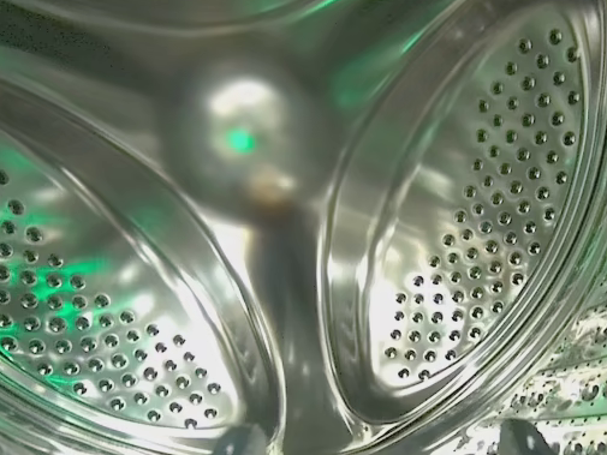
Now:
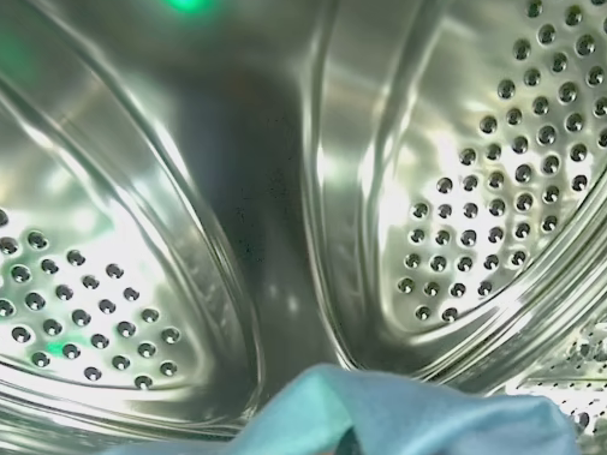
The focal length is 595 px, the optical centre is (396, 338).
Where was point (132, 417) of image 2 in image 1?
[180, 450]
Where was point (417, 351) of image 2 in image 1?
[399, 401]
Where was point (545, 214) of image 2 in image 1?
[493, 301]
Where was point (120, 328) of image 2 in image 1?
[178, 382]
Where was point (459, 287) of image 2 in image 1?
[431, 354]
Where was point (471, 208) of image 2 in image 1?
[438, 296]
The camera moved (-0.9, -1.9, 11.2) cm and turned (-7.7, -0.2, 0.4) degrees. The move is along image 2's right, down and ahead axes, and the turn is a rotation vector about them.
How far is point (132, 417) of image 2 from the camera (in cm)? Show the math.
In image 1: (180, 450)
Lens distortion: small
Corrected for the turn = (180, 450) rotated by (7.7, 0.2, -0.4) degrees = (186, 370)
Shift in x = 186 - 132 = 54 px
Pixels from centre = 186 - 396 = -210 px
Depth = (focal length · move right - pixels from centre · move ahead) / shift = (595 · (-0.9) - (-210) · 11.2) / 54 = (-535.5 - (-2352)) / 54 = 1816.5 / 54 = 33.6 cm
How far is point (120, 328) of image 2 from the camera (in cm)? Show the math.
In image 1: (178, 382)
Lens distortion: small
Corrected for the turn = (178, 382) rotated by (7.7, 0.2, -0.4) degrees = (181, 303)
Shift in x = 181 - 120 = 61 px
Pixels from centre = 181 - 396 = -215 px
Depth = (focal length · move right - pixels from centre · move ahead) / shift = (595 · (-0.9) - (-215) · 11.2) / 61 = (-535.5 - (-2408)) / 61 = 1872.5 / 61 = 30.7 cm
